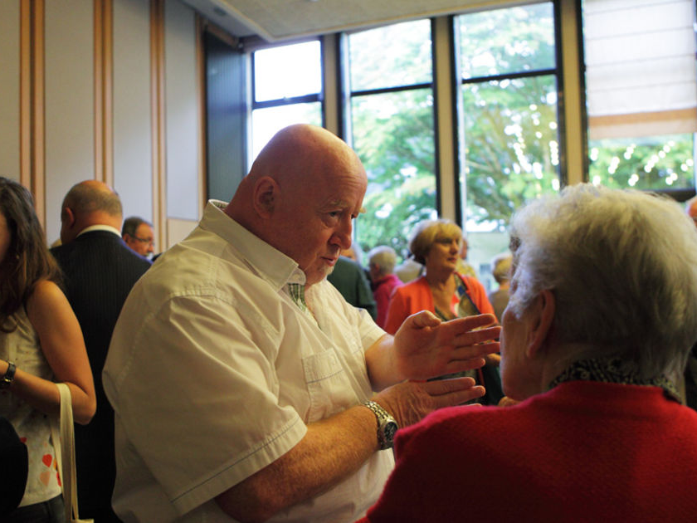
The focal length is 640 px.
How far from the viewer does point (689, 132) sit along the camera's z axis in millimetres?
7508

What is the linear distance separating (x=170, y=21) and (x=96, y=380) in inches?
252

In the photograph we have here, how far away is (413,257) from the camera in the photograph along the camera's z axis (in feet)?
12.2

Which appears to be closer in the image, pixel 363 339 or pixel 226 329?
pixel 226 329

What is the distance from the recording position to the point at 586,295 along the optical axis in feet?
3.19

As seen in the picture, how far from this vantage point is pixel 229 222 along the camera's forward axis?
4.65ft

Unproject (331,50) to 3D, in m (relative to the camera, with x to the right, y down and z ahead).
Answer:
(-0.23, -2.80, 8.54)

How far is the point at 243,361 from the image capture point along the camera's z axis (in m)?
1.18

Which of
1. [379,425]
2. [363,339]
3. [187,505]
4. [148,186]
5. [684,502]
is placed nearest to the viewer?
[684,502]

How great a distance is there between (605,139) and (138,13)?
5579mm

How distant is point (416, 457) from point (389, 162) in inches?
301

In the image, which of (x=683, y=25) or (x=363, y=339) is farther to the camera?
(x=683, y=25)

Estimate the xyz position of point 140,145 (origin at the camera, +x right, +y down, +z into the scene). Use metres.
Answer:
(-2.33, -1.29, 7.12)

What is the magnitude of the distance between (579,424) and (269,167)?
0.83 meters

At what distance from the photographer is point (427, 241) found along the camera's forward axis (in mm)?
3571

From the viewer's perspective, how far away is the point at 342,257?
4.44m

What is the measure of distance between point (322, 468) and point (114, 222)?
1835 millimetres

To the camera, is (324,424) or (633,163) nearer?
(324,424)

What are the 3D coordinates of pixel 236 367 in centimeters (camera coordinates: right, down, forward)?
(-20, 19, 117)

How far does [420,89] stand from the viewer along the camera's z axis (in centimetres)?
827

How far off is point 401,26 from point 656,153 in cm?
348

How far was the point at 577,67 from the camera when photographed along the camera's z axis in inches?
305

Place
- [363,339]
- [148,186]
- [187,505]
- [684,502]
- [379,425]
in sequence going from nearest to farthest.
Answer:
[684,502] → [187,505] → [379,425] → [363,339] → [148,186]
